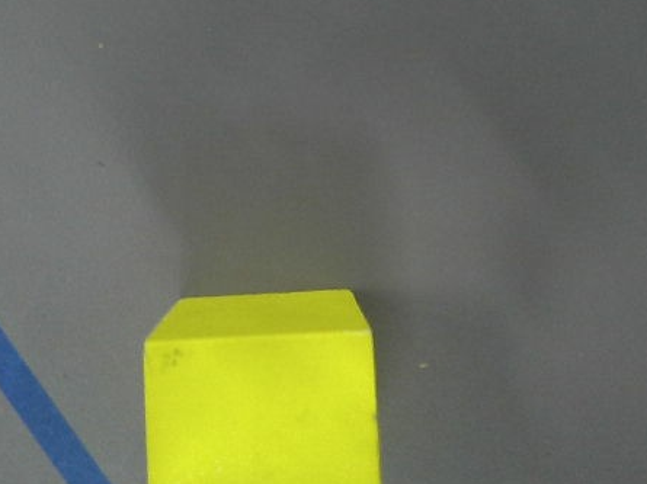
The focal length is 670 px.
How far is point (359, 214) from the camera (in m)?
0.19
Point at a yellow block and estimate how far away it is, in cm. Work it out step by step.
Pixel: (262, 396)
Edge pixels: (145, 397), (374, 389)
Apparent size = sqrt((374 - 145)^2 + (397 - 389)^2) = 229 px
Real size: about 4.8 cm
Depth = focal length * real size / apparent size = 670 * 4.8 / 229 = 14.0 cm
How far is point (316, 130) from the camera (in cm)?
18.8
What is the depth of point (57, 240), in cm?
18.7
